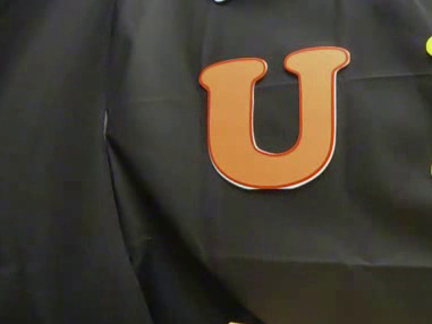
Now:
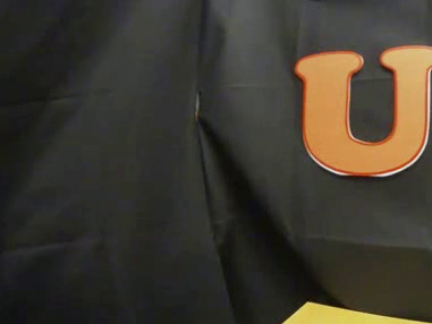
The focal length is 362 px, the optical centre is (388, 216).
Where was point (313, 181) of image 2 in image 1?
[221, 197]
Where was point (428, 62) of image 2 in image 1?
[333, 64]
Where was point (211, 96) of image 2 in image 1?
[119, 112]
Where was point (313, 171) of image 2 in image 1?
[221, 187]
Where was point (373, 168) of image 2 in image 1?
[281, 180]
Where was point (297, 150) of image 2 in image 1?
[204, 165]
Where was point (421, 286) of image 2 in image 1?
[340, 301]
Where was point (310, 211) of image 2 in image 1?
[220, 228]
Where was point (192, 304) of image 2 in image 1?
out of view
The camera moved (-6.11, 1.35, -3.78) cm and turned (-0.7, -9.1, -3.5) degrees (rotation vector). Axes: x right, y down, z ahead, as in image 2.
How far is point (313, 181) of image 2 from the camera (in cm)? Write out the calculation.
Same point in image 1: (221, 197)
Lens distortion: too large to triangulate
Depth ~ 74.0 cm
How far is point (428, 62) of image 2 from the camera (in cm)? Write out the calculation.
Same point in image 1: (333, 64)
Lens distortion: too large to triangulate
Depth ~ 63.8 cm
